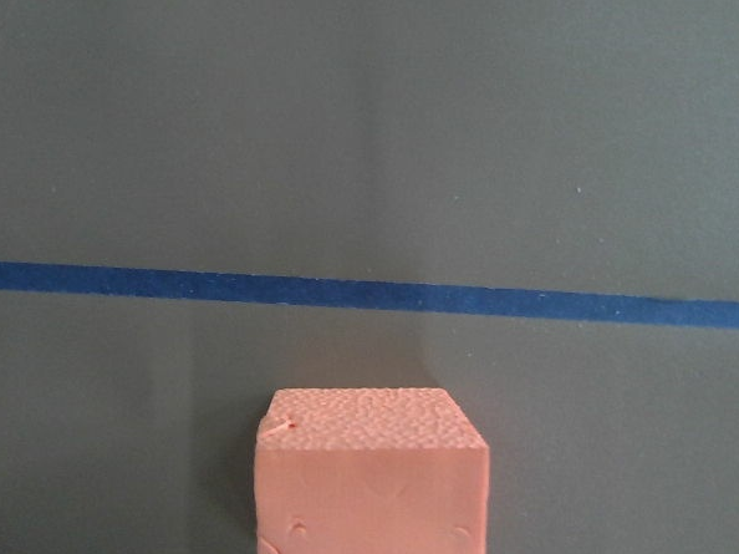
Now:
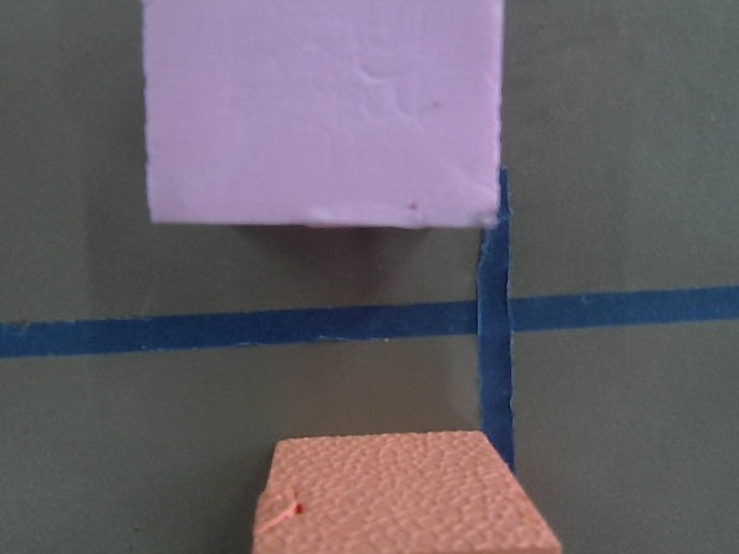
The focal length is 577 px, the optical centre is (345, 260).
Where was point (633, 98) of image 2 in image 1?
out of view
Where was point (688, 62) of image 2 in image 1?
out of view
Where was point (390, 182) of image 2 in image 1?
out of view
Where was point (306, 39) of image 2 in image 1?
out of view
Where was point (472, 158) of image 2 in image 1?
out of view
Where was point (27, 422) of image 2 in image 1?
out of view
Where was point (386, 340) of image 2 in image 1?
out of view
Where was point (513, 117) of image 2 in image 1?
out of view
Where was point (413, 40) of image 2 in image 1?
out of view
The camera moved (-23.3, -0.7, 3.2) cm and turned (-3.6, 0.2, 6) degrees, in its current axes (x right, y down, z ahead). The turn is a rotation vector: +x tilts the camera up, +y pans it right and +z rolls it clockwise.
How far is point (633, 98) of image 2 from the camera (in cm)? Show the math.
Match in image 1: out of view, so can't triangulate
Estimated depth ≈ 16.3 cm
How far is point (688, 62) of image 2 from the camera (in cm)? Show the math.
Match in image 1: out of view, so can't triangulate
Estimated depth ≈ 16.2 cm
